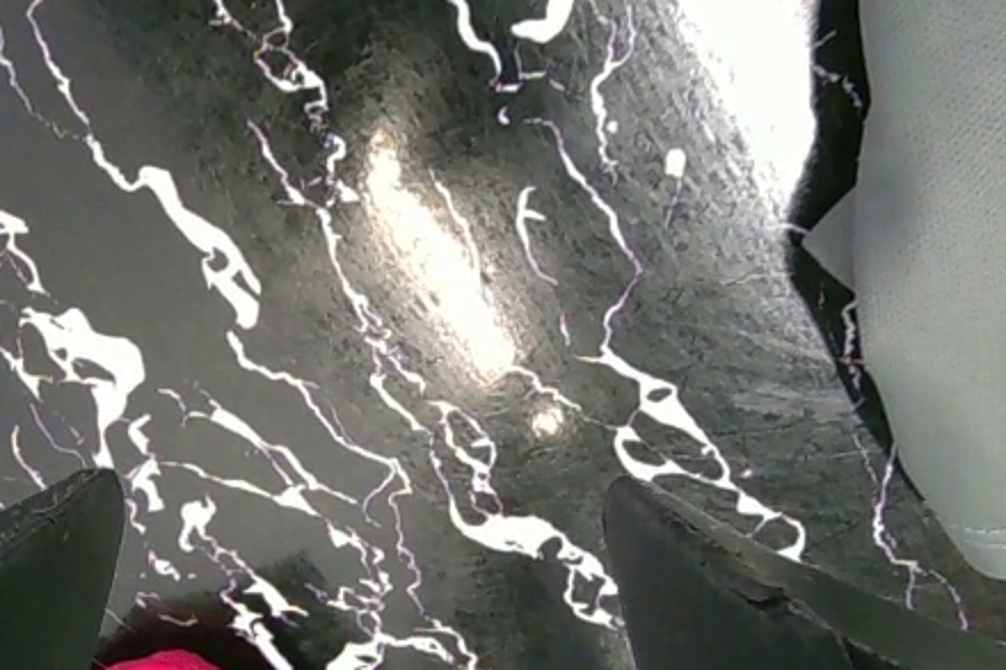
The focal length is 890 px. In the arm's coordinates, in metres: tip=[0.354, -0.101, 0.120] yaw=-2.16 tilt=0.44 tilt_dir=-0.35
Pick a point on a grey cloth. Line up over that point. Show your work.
Grey cloth: at (968, 236)
Going straight down, the gripper lands at: (409, 284)
Error right in the image ≈ 0.125 m
Error up in the image ≈ 0.029 m
Image right, in the arm's axes = (cos(yaw), sin(yaw)) = (cos(-2.16), sin(-2.16)) = (-0.556, -0.831)
Image up, in the arm's axes = (-sin(yaw), cos(yaw)) = (0.831, -0.556)
Move = error right · image right + error up · image up = 0.125 · (-0.556, -0.831) + 0.029 · (0.831, -0.556) = (-0.045, -0.120) m
Goal = tip + move = (0.354, -0.101) + (-0.045, -0.120) = (0.309, -0.221) m
Distance to move = √((-0.045)² + (-0.120)²) = 0.128 m
Already lined up (within 0.02 m)? 0.128 ≥ 0.02, so no
